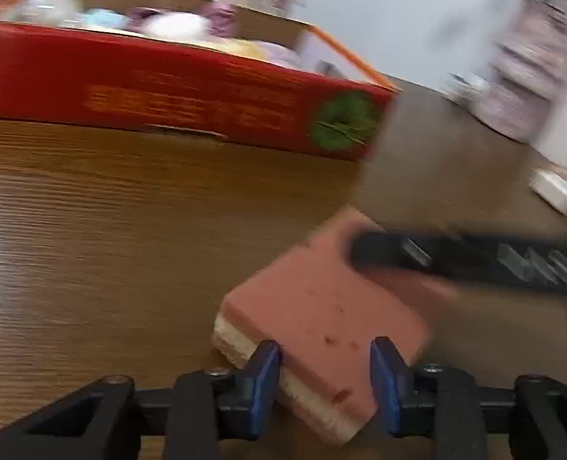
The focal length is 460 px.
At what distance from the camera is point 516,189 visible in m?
0.492

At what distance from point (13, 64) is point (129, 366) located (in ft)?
0.713

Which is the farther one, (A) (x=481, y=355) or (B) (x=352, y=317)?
(A) (x=481, y=355)

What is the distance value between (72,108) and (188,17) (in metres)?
0.170

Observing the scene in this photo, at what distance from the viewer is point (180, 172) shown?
29.2 centimetres

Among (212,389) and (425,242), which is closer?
(212,389)

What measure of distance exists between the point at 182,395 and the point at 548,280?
10.6cm

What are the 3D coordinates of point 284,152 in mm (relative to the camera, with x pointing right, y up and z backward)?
(1, 61, -362)

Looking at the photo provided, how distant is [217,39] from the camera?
0.425 meters

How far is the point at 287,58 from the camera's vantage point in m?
0.446

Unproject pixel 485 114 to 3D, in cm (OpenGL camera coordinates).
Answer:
(34.0, 19.8, -71.8)

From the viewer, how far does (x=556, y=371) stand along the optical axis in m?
0.241

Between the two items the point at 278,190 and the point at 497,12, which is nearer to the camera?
the point at 278,190

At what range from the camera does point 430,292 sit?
0.188m

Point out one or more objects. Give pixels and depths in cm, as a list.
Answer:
- cream underside [311,406]: 15.2 cm

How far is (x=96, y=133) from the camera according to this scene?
298 mm

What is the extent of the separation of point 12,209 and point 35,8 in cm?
21.5

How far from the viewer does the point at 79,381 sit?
154mm
